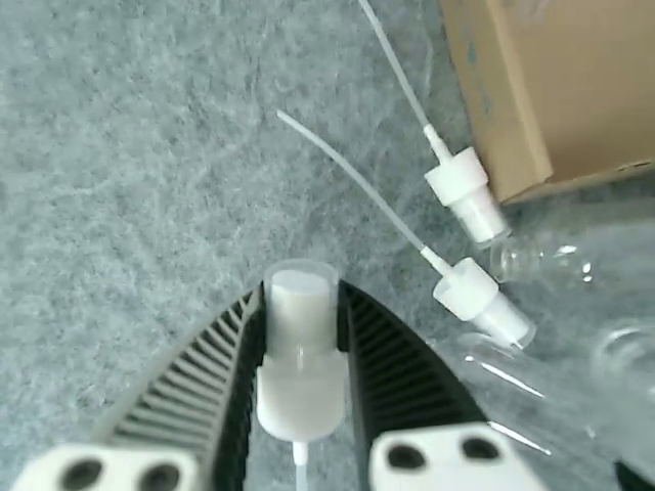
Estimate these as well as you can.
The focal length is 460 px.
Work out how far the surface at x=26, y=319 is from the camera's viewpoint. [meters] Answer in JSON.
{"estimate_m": 0.211}

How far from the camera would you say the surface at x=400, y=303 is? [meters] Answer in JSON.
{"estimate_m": 0.198}

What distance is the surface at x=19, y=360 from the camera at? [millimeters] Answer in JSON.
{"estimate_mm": 210}

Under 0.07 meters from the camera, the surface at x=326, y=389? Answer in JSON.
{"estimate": false}

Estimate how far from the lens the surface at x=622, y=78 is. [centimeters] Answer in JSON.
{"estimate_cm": 20.1}

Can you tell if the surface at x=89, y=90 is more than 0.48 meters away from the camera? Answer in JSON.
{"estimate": false}

